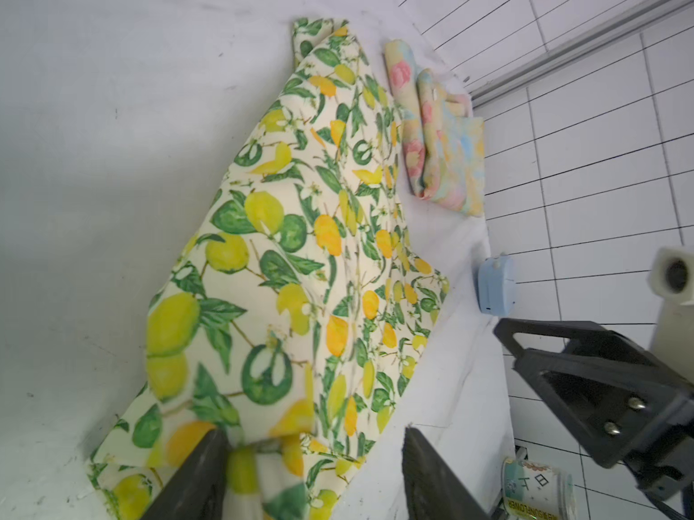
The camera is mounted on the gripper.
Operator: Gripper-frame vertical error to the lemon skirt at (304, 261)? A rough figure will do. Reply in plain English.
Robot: The up/down move of the end effector in its own frame that lines it up with the lemon skirt at (304, 261) is 24 mm up.
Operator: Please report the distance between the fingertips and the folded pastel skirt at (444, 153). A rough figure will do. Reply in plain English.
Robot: The separation between the fingertips and the folded pastel skirt at (444, 153) measures 396 mm.
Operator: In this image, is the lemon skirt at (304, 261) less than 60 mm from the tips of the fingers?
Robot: No.
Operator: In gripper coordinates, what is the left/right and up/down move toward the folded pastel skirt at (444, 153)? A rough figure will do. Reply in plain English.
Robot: The in-plane displacement from the gripper axis to the folded pastel skirt at (444, 153) amounts to 181 mm to the right and 38 mm up.
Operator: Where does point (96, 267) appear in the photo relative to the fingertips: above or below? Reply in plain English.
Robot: In the photo, point (96, 267) is above the fingertips.
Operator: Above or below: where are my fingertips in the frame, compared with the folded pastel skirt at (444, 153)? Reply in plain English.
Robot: In the frame, the fingertips are below the folded pastel skirt at (444, 153).
